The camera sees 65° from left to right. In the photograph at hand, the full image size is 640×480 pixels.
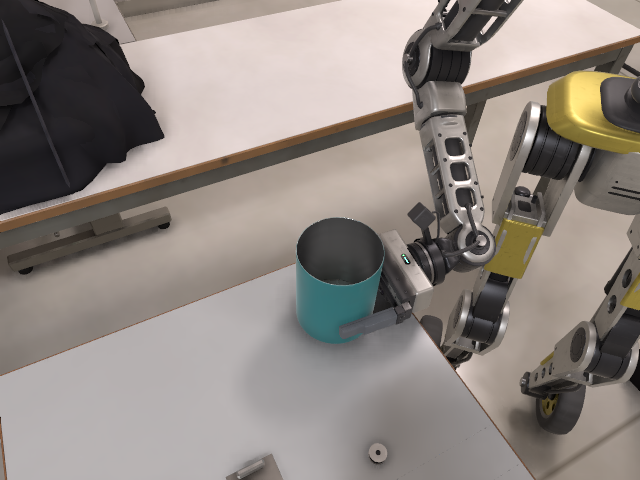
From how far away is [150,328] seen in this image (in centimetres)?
66.9

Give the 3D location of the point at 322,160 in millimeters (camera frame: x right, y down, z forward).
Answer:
(10, -328, 2050)

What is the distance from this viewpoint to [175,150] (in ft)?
2.934

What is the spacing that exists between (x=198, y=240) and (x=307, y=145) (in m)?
0.887

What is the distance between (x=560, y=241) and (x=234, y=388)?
5.074ft

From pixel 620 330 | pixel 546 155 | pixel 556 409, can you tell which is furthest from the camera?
pixel 556 409

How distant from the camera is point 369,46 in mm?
1159

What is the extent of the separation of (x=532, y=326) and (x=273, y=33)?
3.794 feet

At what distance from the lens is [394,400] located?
0.615 metres

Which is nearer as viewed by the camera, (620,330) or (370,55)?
(620,330)

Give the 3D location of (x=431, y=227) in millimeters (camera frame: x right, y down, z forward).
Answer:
(409, -46, 1826)

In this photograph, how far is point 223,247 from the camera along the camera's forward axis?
5.681 feet

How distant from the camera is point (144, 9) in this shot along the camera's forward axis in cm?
280.3

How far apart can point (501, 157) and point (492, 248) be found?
1.561 m

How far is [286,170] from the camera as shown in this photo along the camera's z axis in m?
2.002

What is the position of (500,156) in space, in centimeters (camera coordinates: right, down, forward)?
(76.4, -35.3, 210.5)

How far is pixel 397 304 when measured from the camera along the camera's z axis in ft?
2.129

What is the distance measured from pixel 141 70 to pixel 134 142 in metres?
0.261

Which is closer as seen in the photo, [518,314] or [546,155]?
[546,155]

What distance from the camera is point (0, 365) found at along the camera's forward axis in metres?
1.421

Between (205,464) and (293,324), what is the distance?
0.205 meters

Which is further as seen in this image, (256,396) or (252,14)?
(252,14)

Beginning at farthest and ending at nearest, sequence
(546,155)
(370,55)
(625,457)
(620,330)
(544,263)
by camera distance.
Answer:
(544,263)
(625,457)
(370,55)
(620,330)
(546,155)
